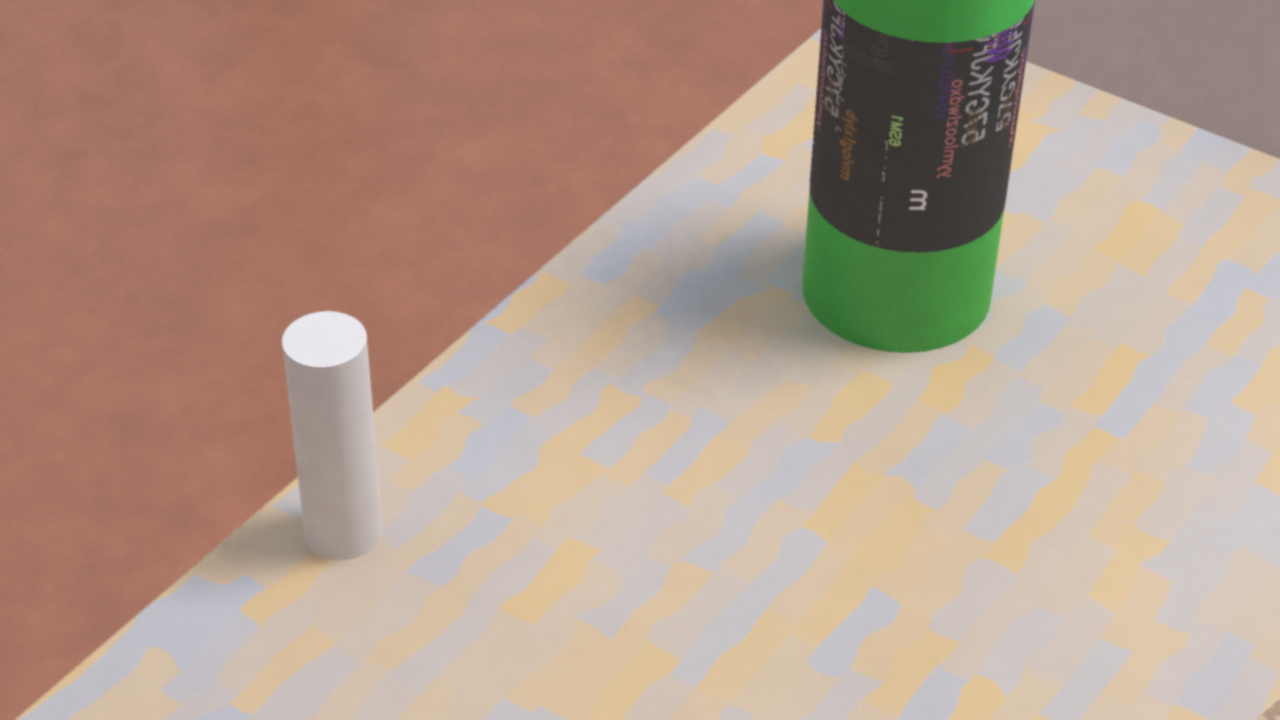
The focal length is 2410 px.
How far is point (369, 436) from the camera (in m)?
0.651
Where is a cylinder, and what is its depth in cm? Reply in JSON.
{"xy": [333, 434], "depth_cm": 64.1}
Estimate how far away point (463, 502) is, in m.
0.691
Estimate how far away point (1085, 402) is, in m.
0.726
